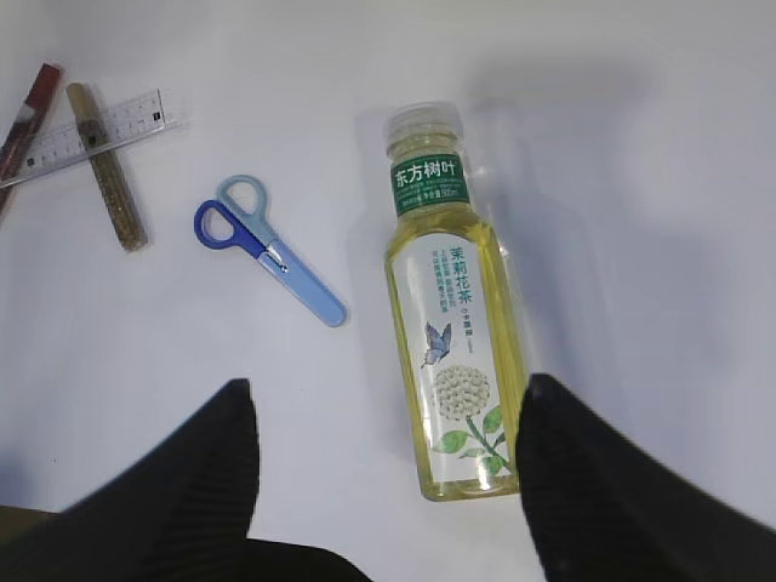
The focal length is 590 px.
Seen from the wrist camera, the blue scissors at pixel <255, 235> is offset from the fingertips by 7.8 centimeters left.
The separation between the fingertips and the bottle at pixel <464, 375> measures 16.8 centimeters.
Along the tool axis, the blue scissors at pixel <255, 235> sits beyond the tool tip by 25.7 centimeters.
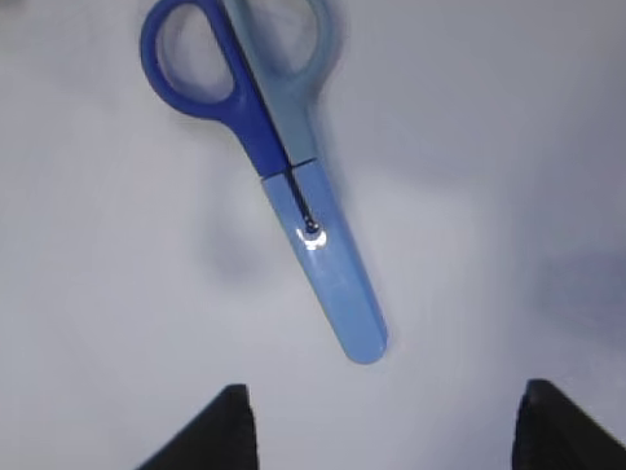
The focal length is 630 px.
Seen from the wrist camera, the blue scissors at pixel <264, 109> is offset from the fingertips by 3.2 centimeters left.
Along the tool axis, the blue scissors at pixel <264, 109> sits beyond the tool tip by 8.3 centimeters.
